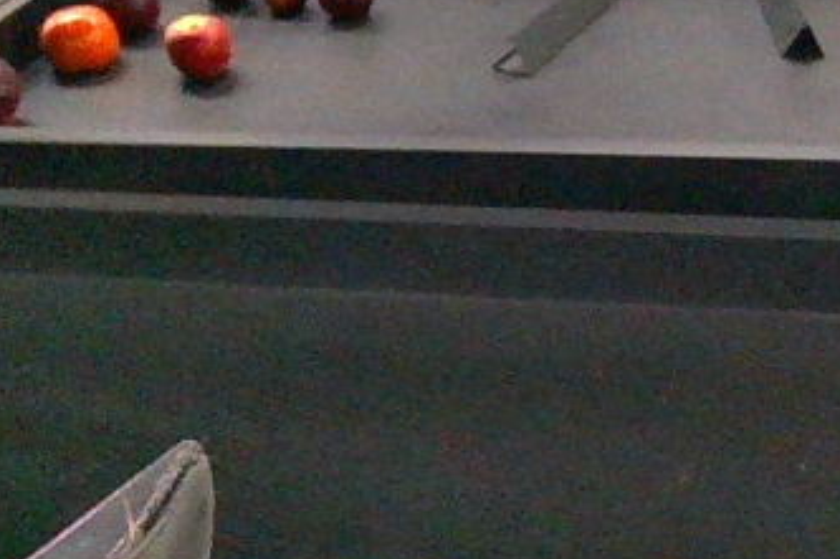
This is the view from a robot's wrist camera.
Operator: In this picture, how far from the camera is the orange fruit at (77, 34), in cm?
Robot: It's roughly 114.3 cm from the lens.
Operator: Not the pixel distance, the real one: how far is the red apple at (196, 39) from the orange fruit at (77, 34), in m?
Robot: Just about 0.150 m.
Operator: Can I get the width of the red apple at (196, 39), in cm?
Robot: Maybe 7.1 cm.
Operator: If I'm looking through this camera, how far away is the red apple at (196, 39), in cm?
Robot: Roughly 111.5 cm from the viewpoint.
